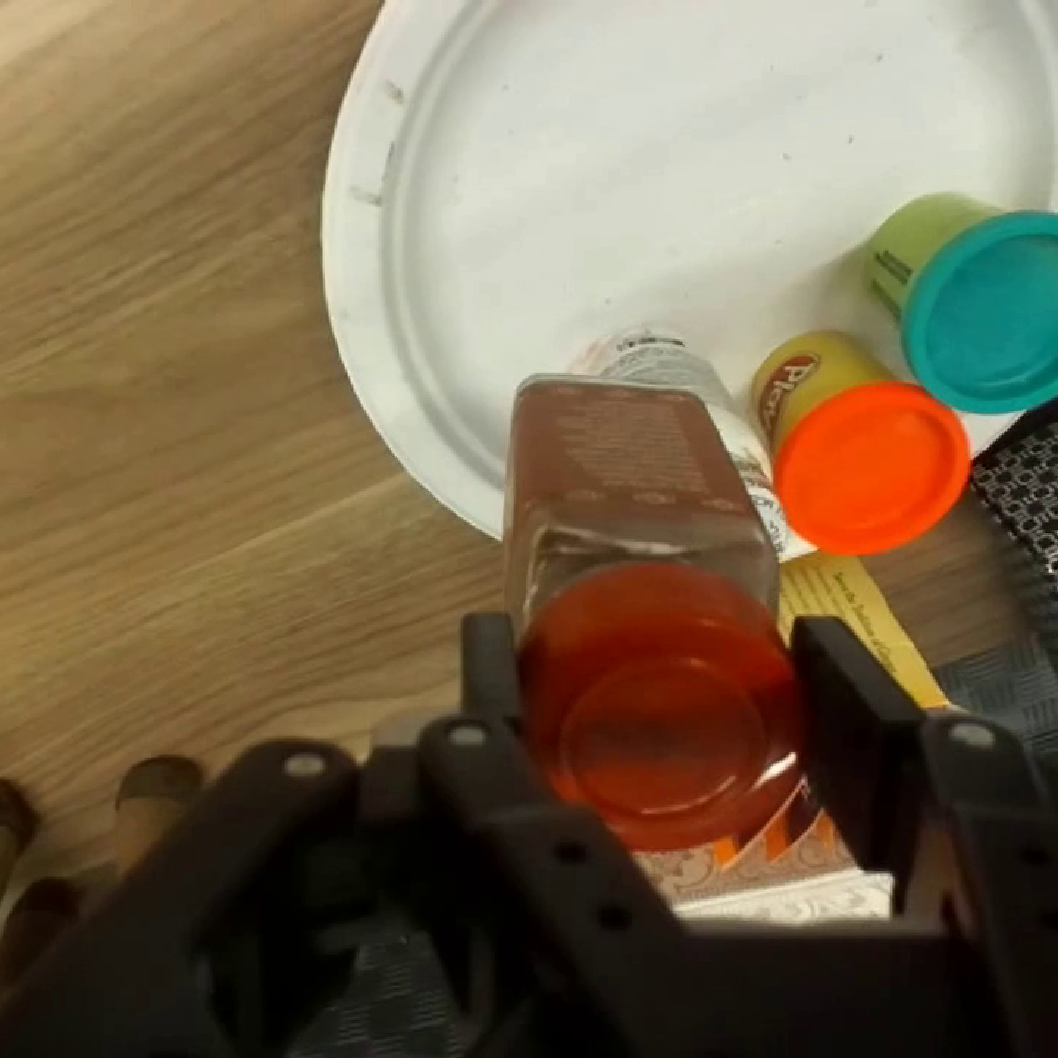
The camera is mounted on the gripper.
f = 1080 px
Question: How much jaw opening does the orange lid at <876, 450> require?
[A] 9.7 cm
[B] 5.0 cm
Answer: B

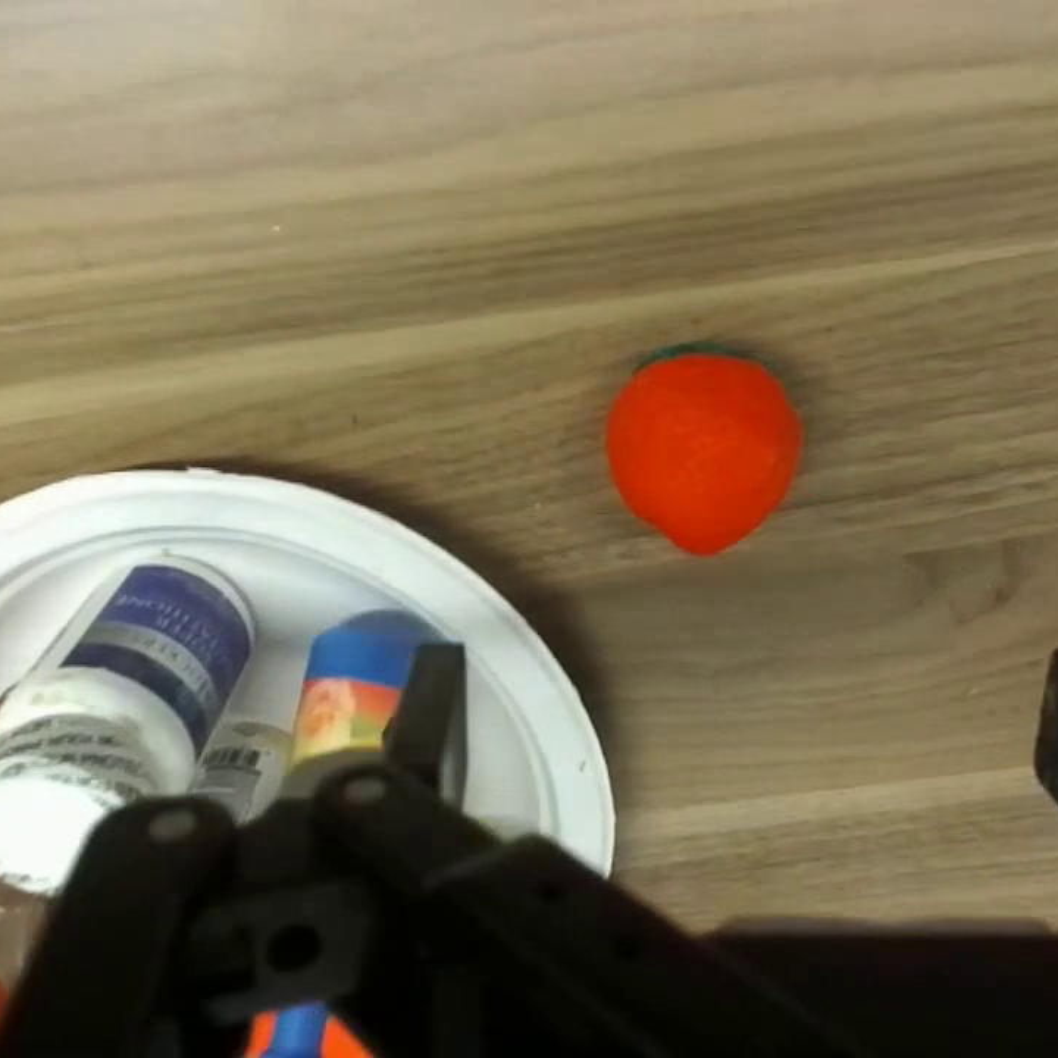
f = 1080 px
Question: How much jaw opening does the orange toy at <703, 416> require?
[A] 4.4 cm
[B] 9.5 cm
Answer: A

